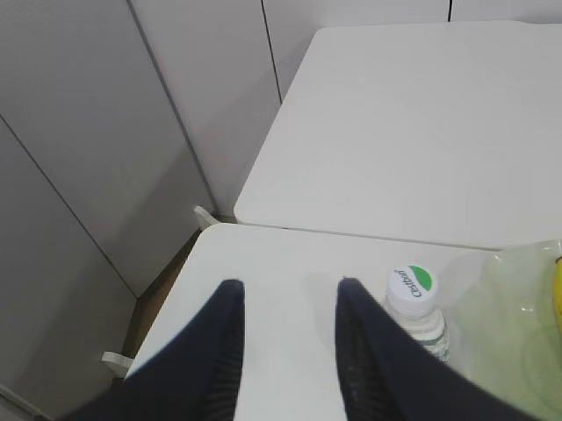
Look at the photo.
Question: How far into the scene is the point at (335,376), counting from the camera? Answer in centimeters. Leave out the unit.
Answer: 41.9

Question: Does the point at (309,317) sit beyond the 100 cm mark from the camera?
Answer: No.

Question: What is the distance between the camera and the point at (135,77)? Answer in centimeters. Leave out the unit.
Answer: 113.1

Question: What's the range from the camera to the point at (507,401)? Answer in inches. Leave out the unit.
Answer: 14.9

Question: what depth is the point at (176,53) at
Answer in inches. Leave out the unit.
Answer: 45.2

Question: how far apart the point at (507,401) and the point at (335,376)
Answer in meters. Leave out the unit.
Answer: 0.151

